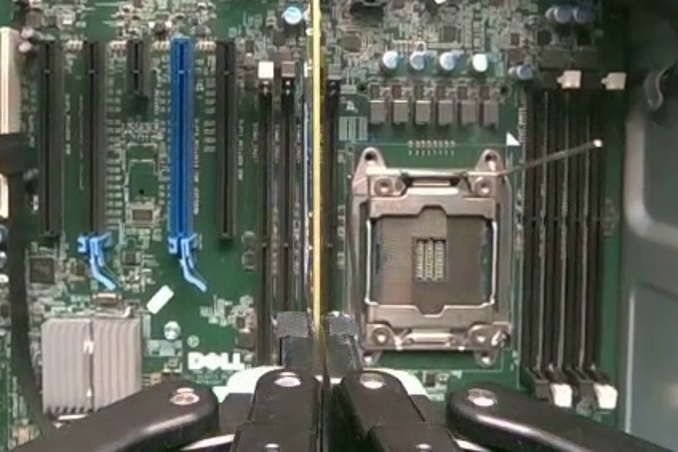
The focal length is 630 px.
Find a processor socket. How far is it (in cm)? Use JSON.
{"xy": [427, 229], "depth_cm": 29.3}
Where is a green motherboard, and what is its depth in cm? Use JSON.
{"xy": [154, 74], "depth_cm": 29.5}
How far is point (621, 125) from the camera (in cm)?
29.6
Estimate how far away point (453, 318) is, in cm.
29.2
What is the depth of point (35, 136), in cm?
29.5
